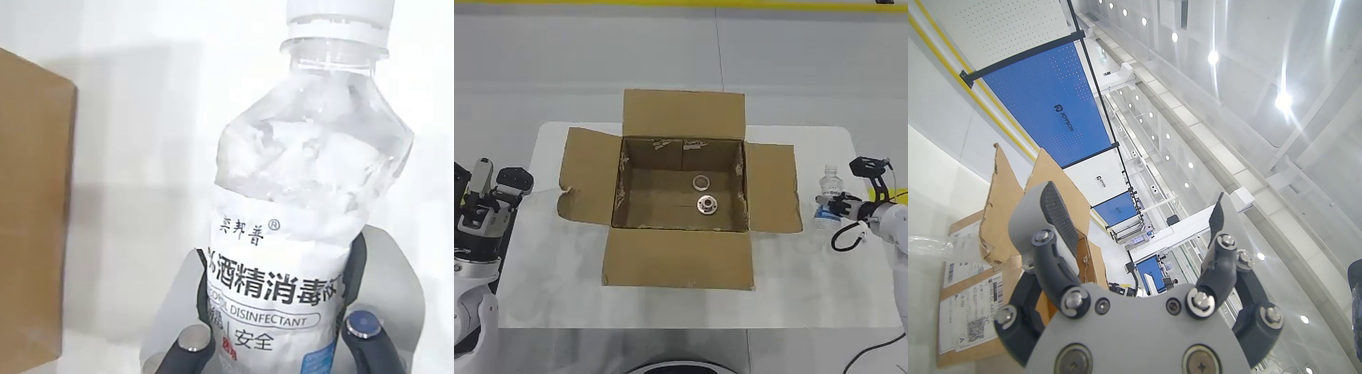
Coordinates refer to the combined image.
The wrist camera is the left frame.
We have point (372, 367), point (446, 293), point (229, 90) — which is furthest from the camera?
point (229, 90)

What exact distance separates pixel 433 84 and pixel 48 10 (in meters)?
0.33

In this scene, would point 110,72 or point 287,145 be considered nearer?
point 287,145

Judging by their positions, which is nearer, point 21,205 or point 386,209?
point 386,209

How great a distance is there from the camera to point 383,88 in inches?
7.76

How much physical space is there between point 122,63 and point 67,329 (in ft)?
0.75

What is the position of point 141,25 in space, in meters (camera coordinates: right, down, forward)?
(-0.067, -0.122, 0.292)

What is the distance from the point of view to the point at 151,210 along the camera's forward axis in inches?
10.76

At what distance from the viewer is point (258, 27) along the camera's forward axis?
24.3 cm

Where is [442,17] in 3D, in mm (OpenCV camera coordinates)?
(121, -98, 187)

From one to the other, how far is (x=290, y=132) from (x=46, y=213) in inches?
10.87

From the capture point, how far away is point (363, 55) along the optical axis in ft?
0.28

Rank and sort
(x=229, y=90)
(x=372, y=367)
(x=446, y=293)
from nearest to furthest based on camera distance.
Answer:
1. (x=372, y=367)
2. (x=446, y=293)
3. (x=229, y=90)

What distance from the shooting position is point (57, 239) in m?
0.31

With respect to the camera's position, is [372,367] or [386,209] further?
[386,209]

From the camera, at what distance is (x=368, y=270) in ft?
0.28

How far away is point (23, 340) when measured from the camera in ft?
0.93

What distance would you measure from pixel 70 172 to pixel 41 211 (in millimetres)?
41

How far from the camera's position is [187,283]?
0.356 ft

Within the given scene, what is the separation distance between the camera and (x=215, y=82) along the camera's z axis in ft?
0.84

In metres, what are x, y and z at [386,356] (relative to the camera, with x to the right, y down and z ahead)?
(0.033, 0.036, 0.064)

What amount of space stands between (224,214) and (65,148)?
257 millimetres

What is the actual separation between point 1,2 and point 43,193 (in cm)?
21.6
